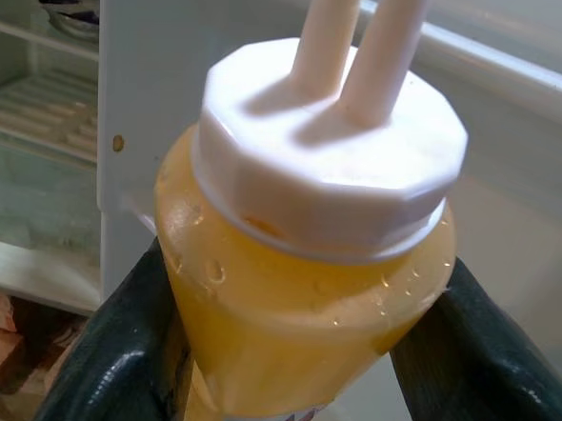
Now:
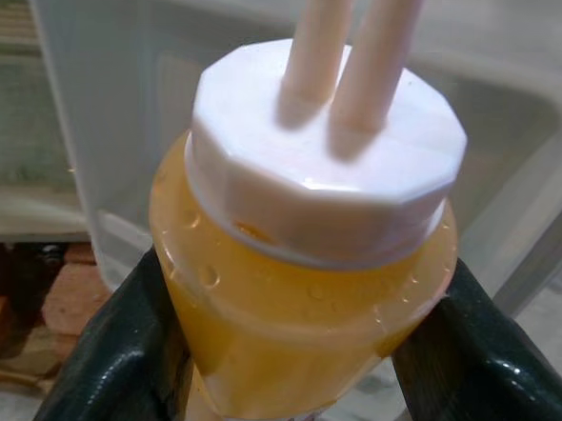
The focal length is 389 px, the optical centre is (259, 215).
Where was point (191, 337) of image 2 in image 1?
on the gripper
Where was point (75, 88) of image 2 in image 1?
[121, 267]
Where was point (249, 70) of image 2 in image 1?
moved
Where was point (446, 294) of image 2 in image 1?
on the gripper
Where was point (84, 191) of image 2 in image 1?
hidden
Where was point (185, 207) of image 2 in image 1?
moved
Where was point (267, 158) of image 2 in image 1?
moved
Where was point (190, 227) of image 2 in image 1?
moved
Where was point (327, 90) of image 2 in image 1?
moved
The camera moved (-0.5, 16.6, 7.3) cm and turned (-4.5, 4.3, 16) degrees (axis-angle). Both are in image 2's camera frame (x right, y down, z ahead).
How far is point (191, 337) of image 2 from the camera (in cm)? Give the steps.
Match in image 1: it moves with the camera, so can't triangulate
Estimated depth ≈ 6.7 cm
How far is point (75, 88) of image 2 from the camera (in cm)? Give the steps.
Match in image 1: (121, 267)
Lens distortion: small
Corrected for the turn = (121, 267) rotated by (4.5, -4.3, -16) degrees = (105, 278)
Parallax in y = 278 - 88 = 190 px
Pixels from centre = 278 - 215 = 63 px
Depth = (focal length · move down - pixels from centre · move ahead) / parallax = (389 · 16.6 - 63 · 7.3) / 190 = (6457.4 - 459.9) / 190 = 5997.5 / 190 = 31.6 cm
